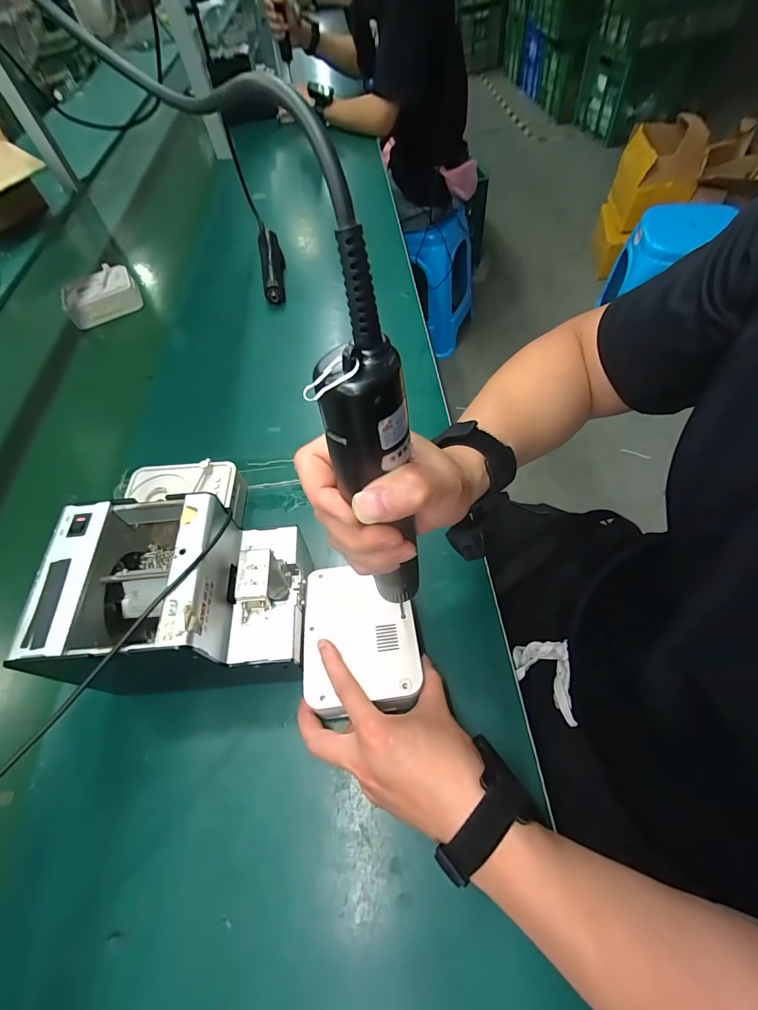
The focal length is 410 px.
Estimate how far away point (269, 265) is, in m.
0.752
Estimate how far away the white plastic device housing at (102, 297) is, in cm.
77.3
